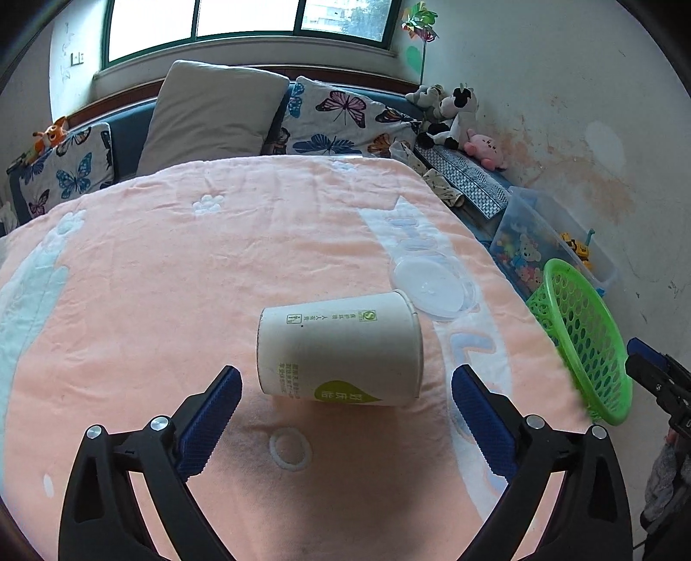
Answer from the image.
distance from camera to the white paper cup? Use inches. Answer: 5.1 in
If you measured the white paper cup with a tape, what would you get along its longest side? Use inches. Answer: 3.3 in
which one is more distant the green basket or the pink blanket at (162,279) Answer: the green basket
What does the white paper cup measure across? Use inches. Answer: 2.2 in
